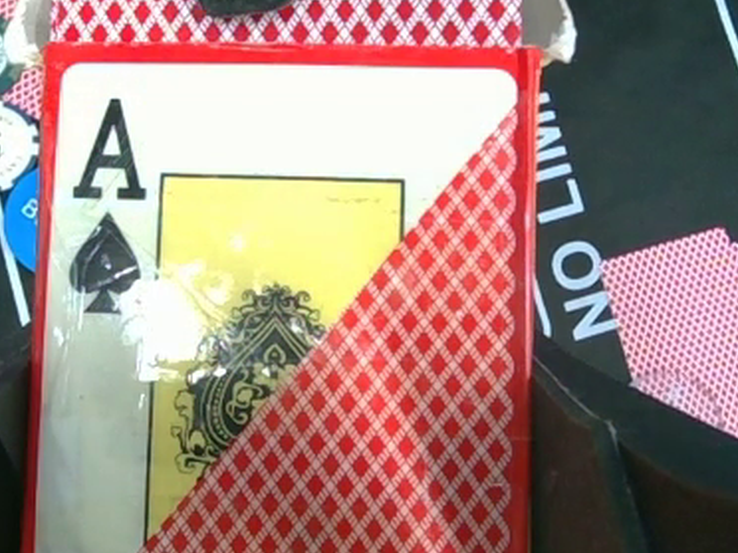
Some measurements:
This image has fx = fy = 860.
**distance from camera to point (544, 171)? In millimetres, please. Just the number.**
394

**Checking: how far is point (330, 423) from my camera right now? In millimetres, please. Just the number.**
108

**Is point (48, 0) located more distant from the camera compared to point (28, 131)?**
no

**Is point (695, 226) more than 700 millimeters from where the picture was taken?**
no

**Point (709, 6) is how far from the camera? In millimetres, please. Just the number.**
408

**How far does point (578, 508) lie from the point of view of this shot? In millimetres, please. Just the number.**
95

**Measure point (544, 171) to point (709, 6), straight line. In millimetres, please. Just the number.**
113

